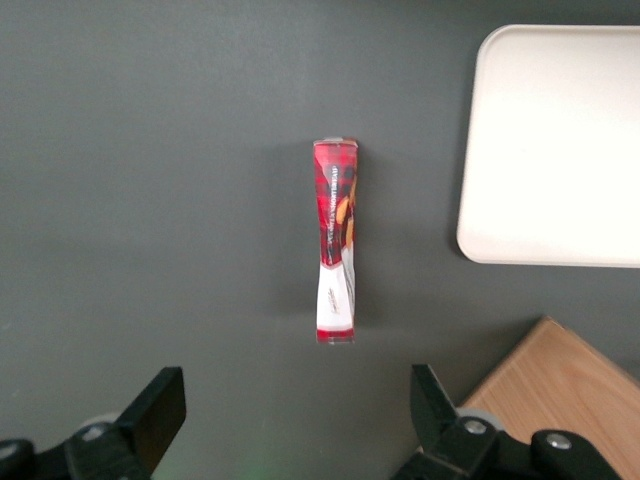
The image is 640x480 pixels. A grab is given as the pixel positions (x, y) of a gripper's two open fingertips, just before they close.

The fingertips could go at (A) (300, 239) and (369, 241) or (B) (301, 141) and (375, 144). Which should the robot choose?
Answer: A

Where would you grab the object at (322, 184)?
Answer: [[311, 243], [359, 244]]

